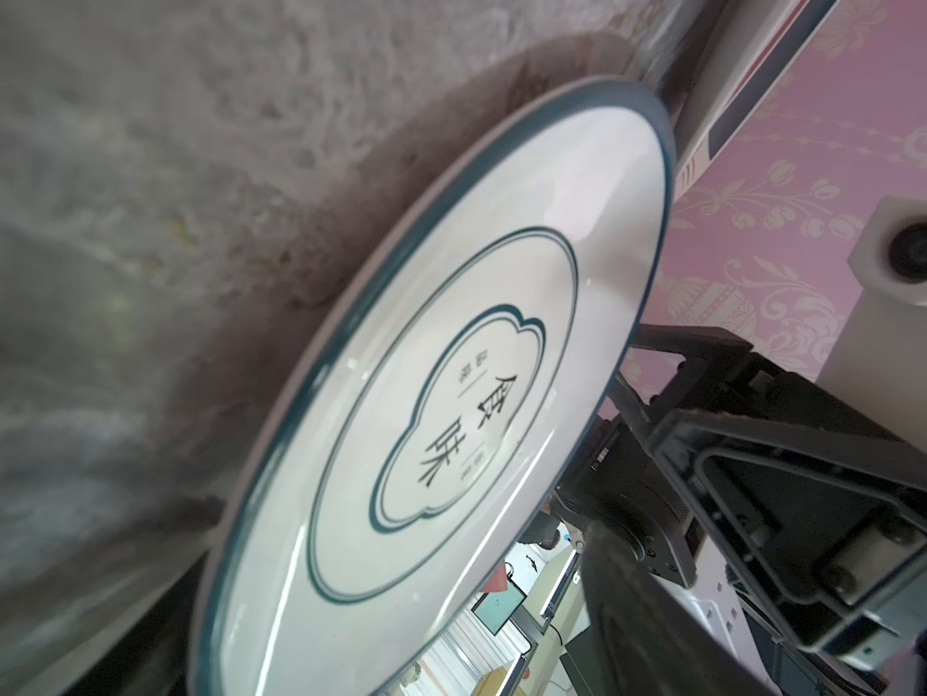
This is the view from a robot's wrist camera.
In the wrist camera image, the vertical offset of the cream plate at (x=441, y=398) from the gripper's pointing line is 21 millimeters up.
The along-axis distance from the fingertips to the cream plate works out to 24 millimeters.
With respect to the gripper tips, the lateral displacement of the cream plate is 7 millimeters right.
